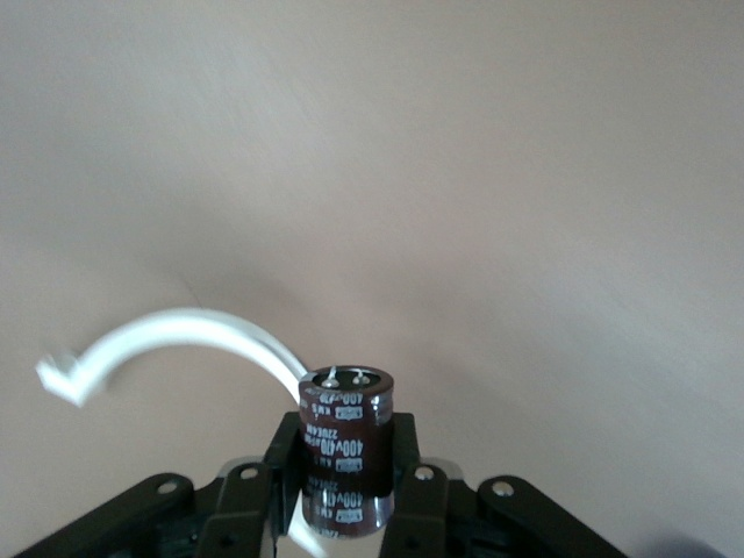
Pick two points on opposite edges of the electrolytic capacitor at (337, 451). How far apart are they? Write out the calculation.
Actual size ≈ 2.6 cm
Endpoints: (305, 451), (392, 451)
Size in the image = 392 - 305 = 87 px
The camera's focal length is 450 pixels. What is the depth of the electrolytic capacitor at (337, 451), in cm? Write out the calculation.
Distance = focal length × actual size / size in the image = 450 × 2.6 / 87 = 13.4 cm
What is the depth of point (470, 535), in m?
0.106
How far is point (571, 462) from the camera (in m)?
0.286
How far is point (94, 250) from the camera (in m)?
0.271
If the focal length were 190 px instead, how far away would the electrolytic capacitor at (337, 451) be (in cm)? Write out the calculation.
Distance = focal length × actual size / size in the image = 190 × 2.6 / 87 = 5.7 cm
